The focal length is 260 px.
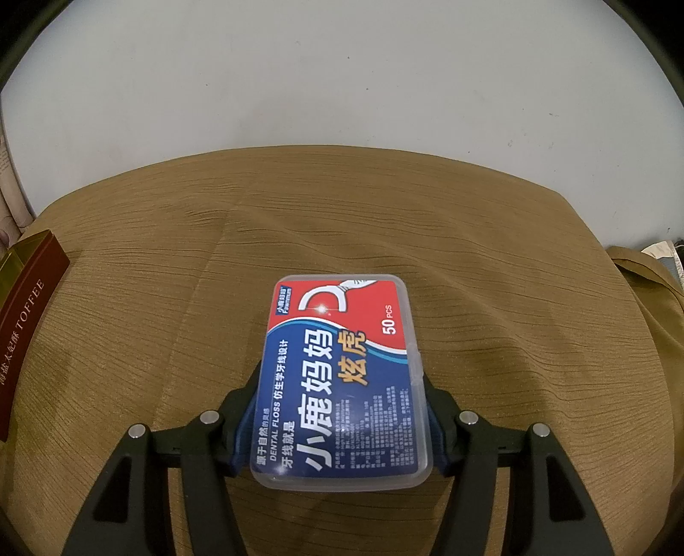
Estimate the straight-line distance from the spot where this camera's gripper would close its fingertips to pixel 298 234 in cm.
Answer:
11.0

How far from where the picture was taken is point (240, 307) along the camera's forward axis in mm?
153

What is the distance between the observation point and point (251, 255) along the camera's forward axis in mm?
187

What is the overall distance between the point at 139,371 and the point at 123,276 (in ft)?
0.439

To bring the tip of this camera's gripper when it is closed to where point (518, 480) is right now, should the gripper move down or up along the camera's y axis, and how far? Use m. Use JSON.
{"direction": "down", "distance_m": 0.023}

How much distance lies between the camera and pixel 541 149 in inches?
11.18

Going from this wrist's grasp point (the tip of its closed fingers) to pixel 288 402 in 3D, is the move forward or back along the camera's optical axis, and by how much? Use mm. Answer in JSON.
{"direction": "back", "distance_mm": 48}

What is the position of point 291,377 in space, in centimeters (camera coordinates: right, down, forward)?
(-1.6, 3.0, 8.8)

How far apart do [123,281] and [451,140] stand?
17.66 inches

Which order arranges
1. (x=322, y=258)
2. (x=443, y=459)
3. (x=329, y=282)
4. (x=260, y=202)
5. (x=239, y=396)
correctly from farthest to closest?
(x=260, y=202), (x=322, y=258), (x=329, y=282), (x=239, y=396), (x=443, y=459)

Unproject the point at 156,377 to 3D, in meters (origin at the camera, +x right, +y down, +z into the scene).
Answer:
(-0.108, 0.050, 0.122)

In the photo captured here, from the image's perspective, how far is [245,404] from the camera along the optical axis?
8.2 cm

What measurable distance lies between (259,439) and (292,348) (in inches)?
1.43

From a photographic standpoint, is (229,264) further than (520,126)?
No

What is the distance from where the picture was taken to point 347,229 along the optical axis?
19.4 centimetres

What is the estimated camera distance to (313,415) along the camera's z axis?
0.259 ft

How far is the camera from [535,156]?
29.7 centimetres

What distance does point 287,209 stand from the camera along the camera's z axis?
227 millimetres

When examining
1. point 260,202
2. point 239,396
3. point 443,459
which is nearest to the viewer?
point 443,459

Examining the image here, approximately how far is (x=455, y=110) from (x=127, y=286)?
1.480 feet

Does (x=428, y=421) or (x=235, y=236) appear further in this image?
(x=235, y=236)

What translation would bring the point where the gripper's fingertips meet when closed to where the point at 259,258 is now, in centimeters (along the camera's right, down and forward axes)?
(-5.8, -6.2, 5.4)

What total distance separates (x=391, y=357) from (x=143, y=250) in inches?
10.79

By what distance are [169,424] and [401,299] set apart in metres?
0.133

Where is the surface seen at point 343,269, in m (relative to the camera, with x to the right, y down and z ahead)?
(0.004, -0.015, 0.163)

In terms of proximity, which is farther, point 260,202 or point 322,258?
point 260,202

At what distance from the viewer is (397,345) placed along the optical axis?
97 millimetres
